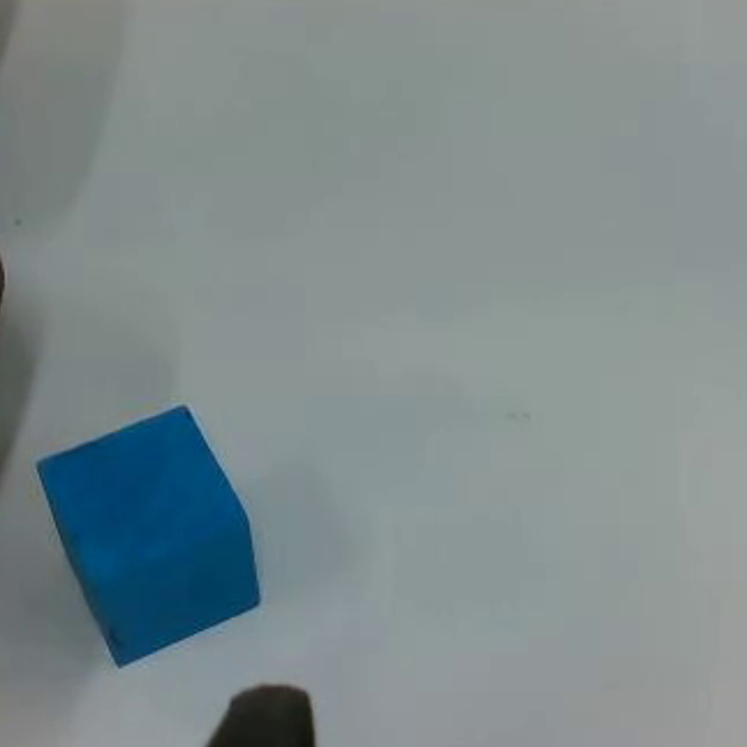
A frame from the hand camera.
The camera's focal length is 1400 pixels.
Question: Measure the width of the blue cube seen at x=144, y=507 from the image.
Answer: 0.051 m

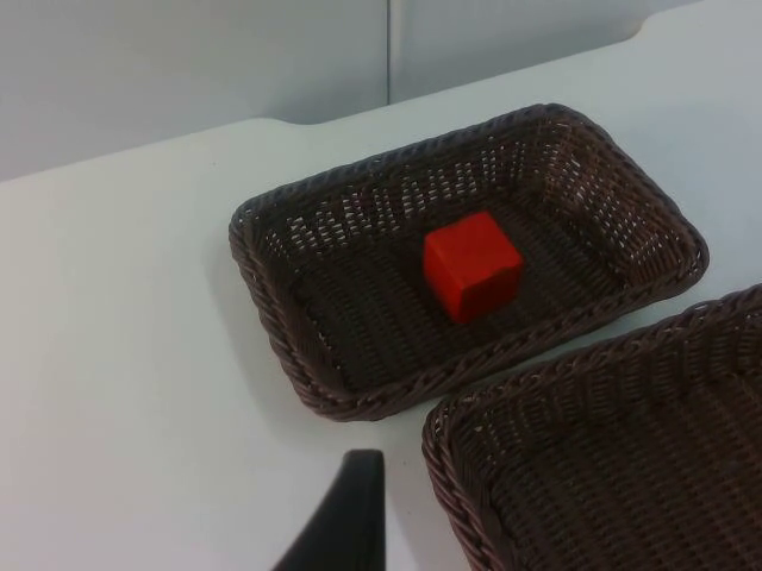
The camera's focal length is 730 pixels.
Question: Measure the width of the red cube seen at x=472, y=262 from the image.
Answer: 0.066 m

